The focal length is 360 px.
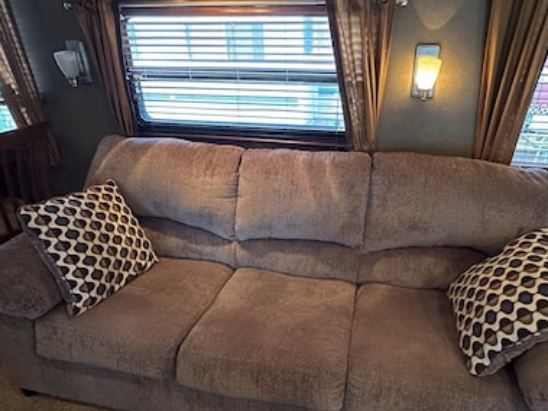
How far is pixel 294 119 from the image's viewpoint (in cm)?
219

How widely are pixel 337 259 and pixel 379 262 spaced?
0.68 ft

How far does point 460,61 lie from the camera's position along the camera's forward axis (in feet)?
5.80

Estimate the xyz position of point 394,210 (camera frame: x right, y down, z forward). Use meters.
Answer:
(0.57, 0.02, 1.64)

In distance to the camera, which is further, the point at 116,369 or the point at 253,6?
the point at 253,6

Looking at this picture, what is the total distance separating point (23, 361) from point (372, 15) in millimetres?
2261

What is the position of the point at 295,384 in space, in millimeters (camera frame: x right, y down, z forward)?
(85, 625, 1276)

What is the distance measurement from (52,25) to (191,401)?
2.35m

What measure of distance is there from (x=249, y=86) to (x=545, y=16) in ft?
5.08

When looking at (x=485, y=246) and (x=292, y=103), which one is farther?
(x=292, y=103)

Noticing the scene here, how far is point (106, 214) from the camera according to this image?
1.79 meters

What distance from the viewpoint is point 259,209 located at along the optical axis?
1.80 m

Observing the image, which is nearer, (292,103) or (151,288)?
(151,288)

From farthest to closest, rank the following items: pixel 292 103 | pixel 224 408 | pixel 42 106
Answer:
pixel 42 106 > pixel 292 103 > pixel 224 408

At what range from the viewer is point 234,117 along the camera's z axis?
2.32 m

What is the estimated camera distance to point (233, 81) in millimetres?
2221

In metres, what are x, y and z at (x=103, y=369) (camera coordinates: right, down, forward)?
(-0.70, 0.68, 1.60)

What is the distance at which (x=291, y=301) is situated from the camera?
1.61m

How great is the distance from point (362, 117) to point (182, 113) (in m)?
1.19

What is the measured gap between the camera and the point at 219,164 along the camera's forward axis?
188cm

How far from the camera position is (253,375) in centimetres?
131

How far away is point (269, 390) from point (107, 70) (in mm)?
2061

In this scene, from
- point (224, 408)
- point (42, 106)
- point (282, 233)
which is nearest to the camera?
point (224, 408)
